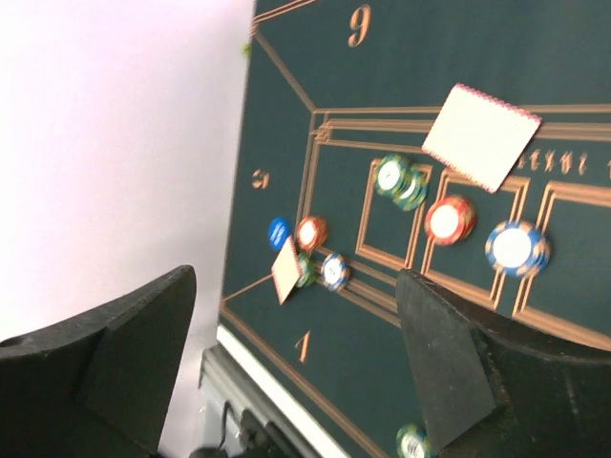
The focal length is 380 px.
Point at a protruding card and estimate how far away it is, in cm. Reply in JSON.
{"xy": [480, 134], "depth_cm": 32.2}
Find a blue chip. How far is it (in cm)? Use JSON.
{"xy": [279, 231], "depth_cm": 56.4}
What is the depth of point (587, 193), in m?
0.263
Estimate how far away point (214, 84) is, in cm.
68.4
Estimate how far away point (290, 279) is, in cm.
52.6
